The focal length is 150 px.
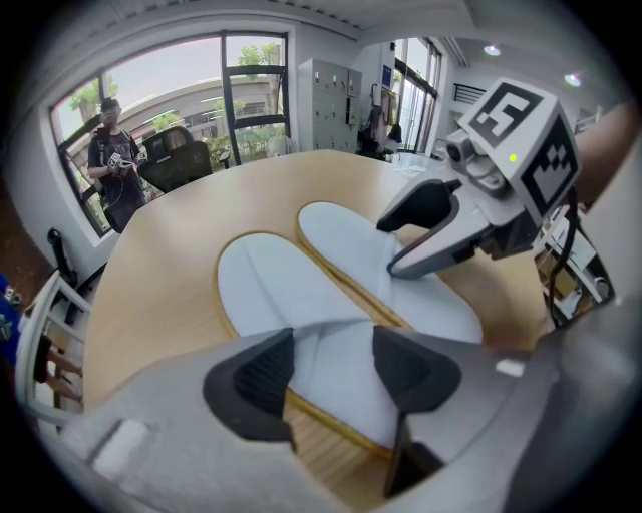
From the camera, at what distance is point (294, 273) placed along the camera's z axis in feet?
0.396

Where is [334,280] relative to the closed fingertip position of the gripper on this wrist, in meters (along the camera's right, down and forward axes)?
(-0.001, -0.027, 0.032)

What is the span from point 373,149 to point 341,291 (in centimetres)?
342.7

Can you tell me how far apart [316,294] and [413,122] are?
20.142 ft

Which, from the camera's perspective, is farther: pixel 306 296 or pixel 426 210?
pixel 426 210

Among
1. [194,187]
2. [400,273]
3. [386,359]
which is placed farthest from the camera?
[194,187]

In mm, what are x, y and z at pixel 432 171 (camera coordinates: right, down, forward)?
(113, -87, 130)

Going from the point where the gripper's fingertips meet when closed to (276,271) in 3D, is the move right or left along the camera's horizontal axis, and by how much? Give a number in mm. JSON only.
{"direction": "left", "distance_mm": 51}

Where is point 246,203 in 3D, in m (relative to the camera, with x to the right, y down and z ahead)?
(-0.160, -0.097, 0.268)

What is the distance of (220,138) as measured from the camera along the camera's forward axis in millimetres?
1585

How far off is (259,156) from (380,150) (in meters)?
2.344

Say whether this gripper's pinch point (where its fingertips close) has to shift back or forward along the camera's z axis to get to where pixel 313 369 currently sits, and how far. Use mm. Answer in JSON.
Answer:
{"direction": "back", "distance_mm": 27}

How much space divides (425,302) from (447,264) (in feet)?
0.143

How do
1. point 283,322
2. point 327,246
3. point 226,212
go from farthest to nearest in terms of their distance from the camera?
point 226,212 > point 327,246 > point 283,322

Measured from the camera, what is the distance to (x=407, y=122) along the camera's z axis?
344.0cm

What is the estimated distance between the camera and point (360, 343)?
95 millimetres

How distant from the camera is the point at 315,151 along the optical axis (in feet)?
2.353

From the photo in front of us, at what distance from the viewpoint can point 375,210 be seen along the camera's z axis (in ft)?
0.808

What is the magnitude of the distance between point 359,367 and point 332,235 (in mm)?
134

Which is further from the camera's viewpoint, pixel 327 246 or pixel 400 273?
pixel 327 246

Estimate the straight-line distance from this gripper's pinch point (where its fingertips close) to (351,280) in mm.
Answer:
42

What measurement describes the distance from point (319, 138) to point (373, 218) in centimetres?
221.0

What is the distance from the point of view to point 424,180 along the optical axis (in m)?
0.136

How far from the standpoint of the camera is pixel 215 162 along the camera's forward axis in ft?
5.755

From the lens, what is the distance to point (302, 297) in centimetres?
11.0

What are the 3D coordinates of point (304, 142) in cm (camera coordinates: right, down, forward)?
(-34.0, -163.1, 192.3)
